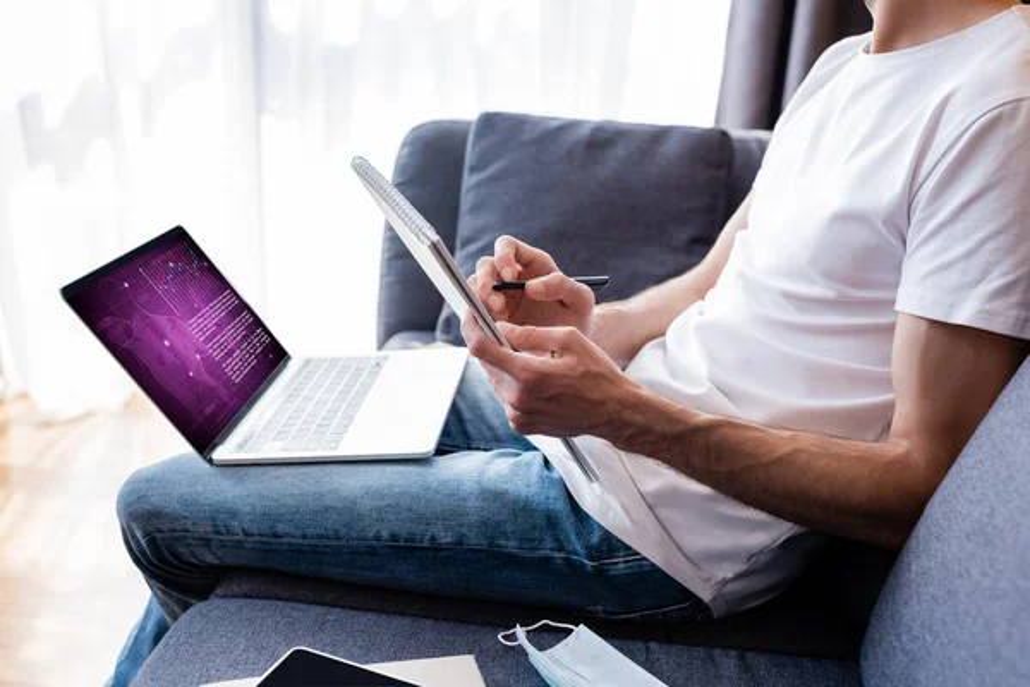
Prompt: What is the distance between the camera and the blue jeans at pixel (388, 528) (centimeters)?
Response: 129

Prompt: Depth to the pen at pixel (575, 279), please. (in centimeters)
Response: 135

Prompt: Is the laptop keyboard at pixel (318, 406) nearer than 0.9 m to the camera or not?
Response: No.

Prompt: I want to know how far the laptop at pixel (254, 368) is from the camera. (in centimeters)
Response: 150

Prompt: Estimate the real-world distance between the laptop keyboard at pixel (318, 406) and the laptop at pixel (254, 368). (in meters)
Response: 0.09

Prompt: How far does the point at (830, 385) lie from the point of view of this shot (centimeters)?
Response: 129

